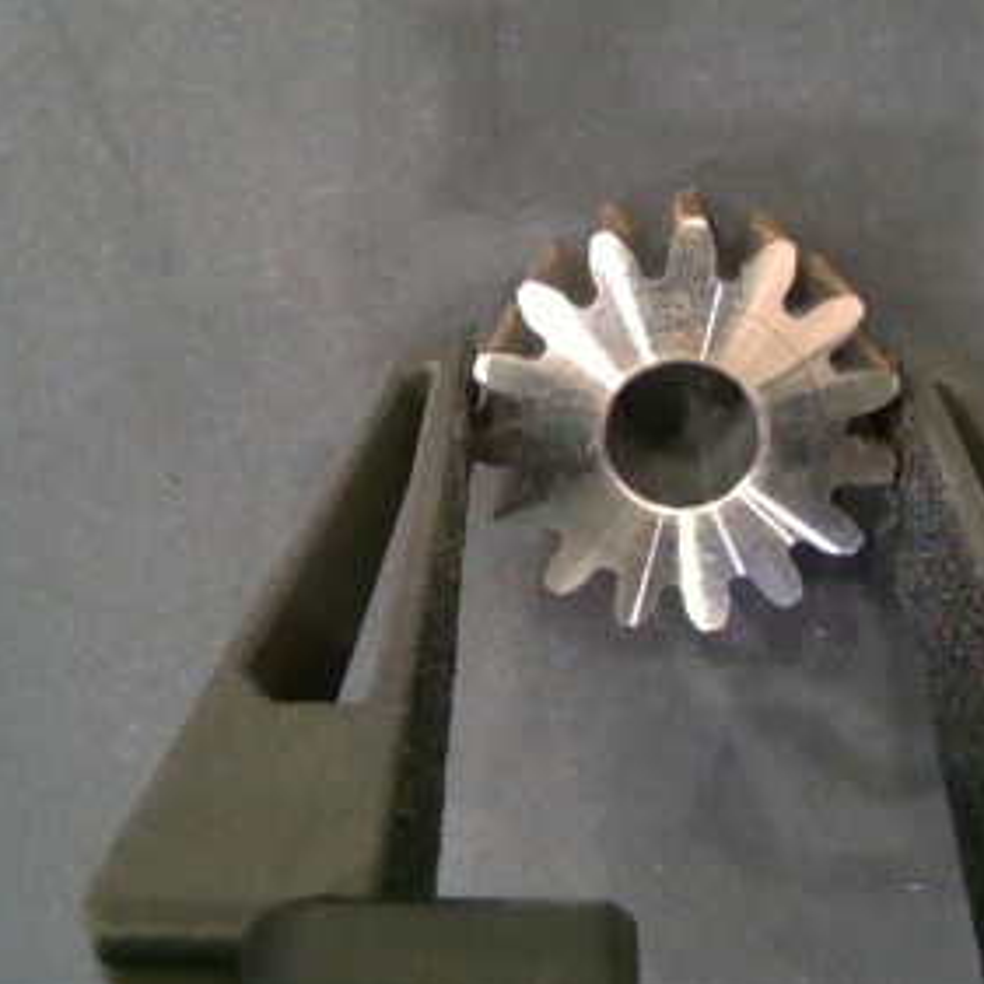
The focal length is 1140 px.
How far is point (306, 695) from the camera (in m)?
0.08
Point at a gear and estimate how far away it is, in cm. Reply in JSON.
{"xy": [691, 390], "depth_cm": 11.5}
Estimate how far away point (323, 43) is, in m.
0.12
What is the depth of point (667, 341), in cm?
11.2
